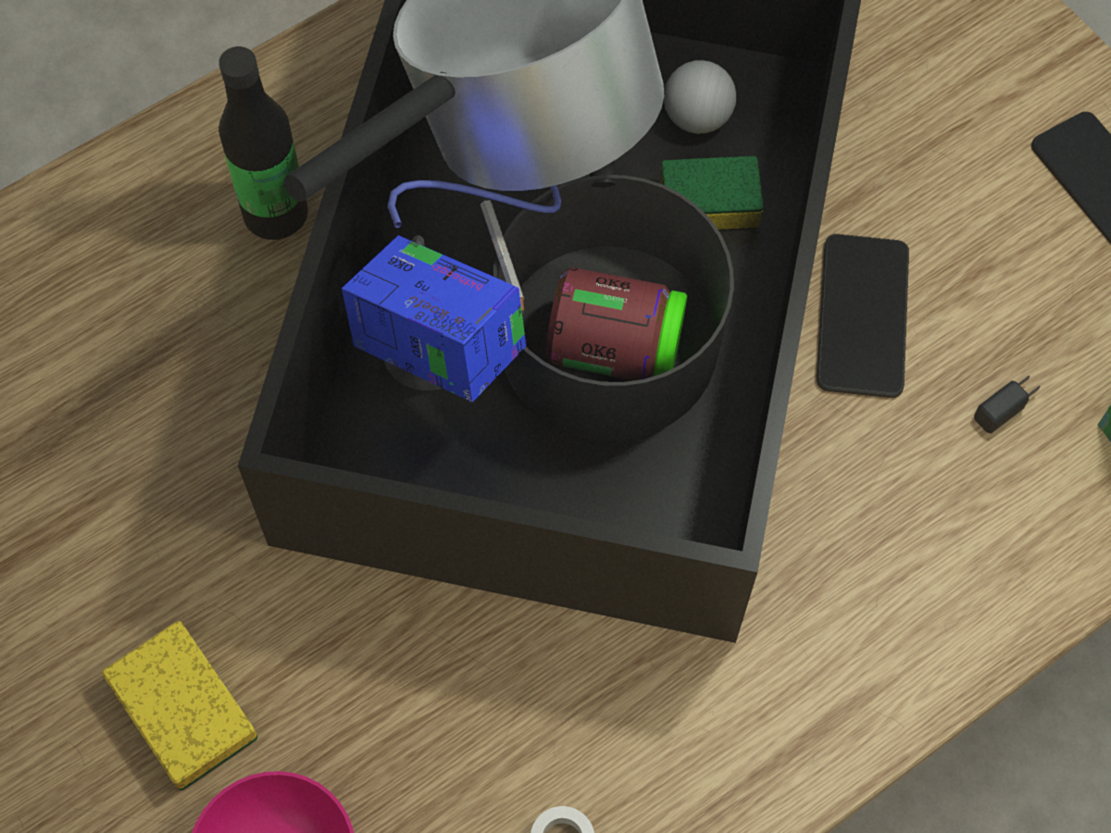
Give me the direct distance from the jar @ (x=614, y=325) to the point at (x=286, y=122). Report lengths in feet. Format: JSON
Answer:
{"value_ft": 1.1}
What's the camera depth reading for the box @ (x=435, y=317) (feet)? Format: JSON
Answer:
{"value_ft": 4.7}
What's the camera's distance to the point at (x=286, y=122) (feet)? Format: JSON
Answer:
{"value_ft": 5.1}
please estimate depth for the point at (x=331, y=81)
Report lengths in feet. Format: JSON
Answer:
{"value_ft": 5.7}
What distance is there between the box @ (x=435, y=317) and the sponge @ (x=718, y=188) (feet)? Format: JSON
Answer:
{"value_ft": 1.2}
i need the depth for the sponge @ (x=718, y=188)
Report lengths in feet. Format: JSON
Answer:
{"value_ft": 5.4}
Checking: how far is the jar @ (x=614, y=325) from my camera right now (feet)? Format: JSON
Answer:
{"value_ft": 5.1}
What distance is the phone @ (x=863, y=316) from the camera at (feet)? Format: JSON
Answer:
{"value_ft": 5.4}
